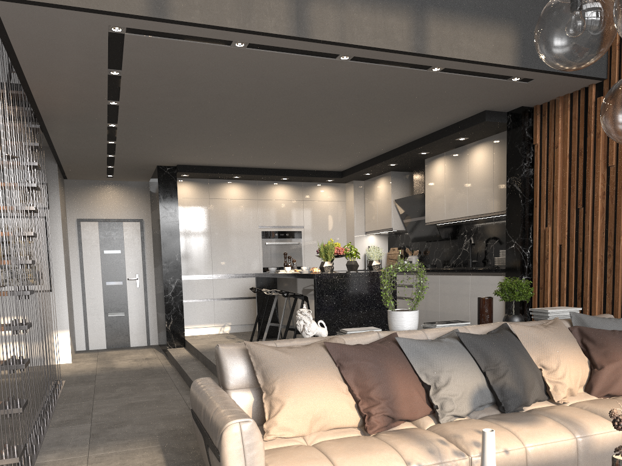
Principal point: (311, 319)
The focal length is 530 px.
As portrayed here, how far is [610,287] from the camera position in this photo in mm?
4314

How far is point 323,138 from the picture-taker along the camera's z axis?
5.96m

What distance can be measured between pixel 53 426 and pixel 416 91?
13.2ft

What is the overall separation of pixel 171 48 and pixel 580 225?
11.6ft

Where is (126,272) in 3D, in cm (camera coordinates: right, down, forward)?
(-296, -76, 850)

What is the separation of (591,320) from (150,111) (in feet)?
13.1

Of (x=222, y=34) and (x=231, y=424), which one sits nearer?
(x=231, y=424)

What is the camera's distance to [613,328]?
11.6 ft

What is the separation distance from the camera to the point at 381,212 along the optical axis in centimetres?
791

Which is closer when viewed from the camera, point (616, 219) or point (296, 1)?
point (296, 1)

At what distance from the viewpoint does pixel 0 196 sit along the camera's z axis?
3.10 metres

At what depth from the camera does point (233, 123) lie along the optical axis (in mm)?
5236

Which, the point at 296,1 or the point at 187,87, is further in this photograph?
the point at 187,87

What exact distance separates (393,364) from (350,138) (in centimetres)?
386

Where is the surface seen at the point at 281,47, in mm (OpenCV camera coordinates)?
(-191, -1767, 3445)

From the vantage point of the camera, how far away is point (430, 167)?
6684 mm

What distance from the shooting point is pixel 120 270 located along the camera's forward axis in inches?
333

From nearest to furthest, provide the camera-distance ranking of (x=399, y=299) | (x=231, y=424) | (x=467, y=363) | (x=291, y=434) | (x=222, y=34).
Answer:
1. (x=231, y=424)
2. (x=291, y=434)
3. (x=467, y=363)
4. (x=222, y=34)
5. (x=399, y=299)

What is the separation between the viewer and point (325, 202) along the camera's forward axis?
27.9 ft

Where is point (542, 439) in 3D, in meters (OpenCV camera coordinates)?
(1.14, 0.59, 2.61)

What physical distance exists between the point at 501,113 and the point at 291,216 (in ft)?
12.8

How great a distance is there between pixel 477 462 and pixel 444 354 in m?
0.71

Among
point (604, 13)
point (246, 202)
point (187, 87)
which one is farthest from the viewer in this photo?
point (246, 202)
